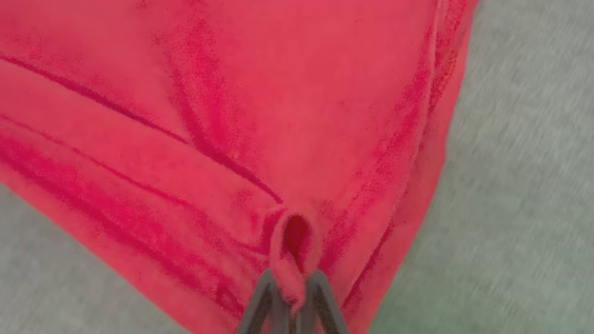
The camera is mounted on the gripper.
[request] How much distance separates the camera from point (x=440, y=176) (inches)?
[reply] 6.0 in
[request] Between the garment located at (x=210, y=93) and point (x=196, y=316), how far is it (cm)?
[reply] 7.1 cm
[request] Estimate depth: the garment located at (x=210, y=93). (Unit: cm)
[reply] 15.6 cm
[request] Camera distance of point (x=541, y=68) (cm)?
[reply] 17.3 cm
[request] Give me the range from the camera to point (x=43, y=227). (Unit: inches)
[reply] 5.8 in
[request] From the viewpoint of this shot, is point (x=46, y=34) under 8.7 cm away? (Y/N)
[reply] N
